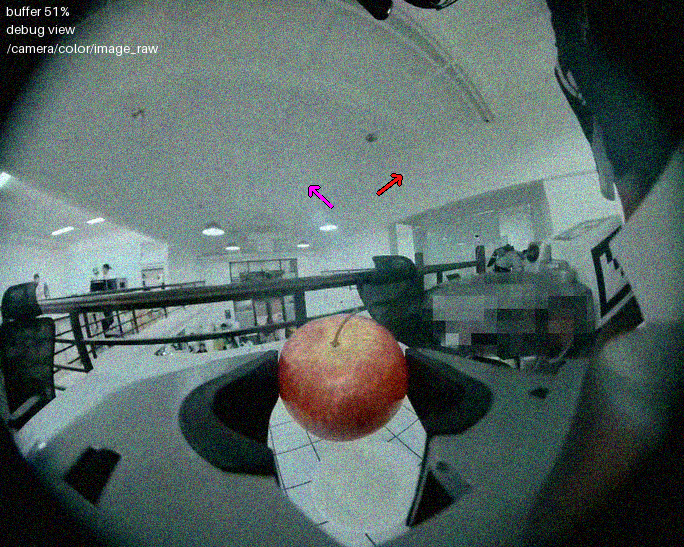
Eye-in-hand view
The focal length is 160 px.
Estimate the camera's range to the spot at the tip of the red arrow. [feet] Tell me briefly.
Depth: 10.9 feet.
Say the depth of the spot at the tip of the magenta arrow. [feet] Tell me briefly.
It's about 13.2 feet away.
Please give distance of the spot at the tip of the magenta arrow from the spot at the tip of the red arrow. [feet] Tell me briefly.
Close to 7.6 feet.
